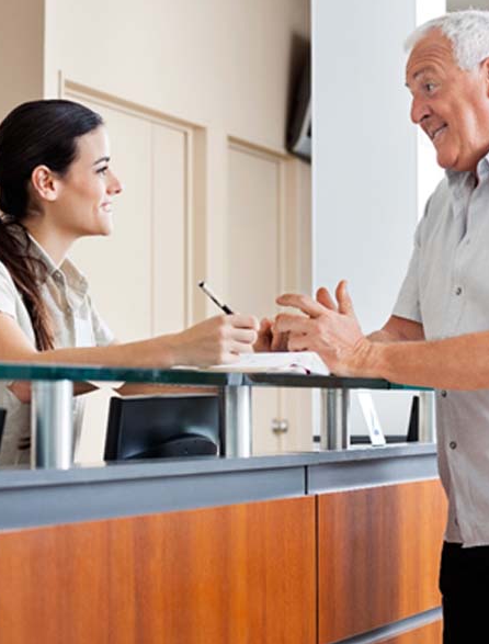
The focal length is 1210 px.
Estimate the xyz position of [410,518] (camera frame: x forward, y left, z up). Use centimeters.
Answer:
(256, -35, -42)

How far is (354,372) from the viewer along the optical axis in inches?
85.1

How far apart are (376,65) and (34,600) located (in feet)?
10.6

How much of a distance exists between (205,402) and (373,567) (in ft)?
1.76

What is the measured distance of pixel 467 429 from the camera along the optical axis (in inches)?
88.4

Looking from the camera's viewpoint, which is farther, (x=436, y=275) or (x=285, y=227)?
(x=285, y=227)

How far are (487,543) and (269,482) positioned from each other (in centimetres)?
42

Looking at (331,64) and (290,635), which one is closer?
(290,635)

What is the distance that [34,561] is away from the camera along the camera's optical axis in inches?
64.1

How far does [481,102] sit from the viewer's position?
233 centimetres

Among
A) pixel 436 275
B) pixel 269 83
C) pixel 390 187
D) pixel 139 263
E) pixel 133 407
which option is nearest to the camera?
pixel 133 407

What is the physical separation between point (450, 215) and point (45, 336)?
35.8 inches

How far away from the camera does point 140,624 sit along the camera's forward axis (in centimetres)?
181

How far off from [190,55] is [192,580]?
14.5 feet

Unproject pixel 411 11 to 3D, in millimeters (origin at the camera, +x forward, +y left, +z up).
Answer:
(4385, -603, 1120)

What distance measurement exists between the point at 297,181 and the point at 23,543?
5637mm

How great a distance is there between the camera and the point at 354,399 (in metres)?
3.99

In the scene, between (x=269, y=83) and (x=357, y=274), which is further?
(x=269, y=83)

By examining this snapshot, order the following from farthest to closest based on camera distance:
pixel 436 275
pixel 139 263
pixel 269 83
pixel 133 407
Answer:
1. pixel 269 83
2. pixel 139 263
3. pixel 436 275
4. pixel 133 407

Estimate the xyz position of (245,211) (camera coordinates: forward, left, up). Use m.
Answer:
(6.69, 0.00, 0.61)

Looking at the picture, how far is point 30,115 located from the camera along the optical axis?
2787 mm

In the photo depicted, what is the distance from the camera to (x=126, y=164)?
18.6 feet

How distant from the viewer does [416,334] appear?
2.63 meters
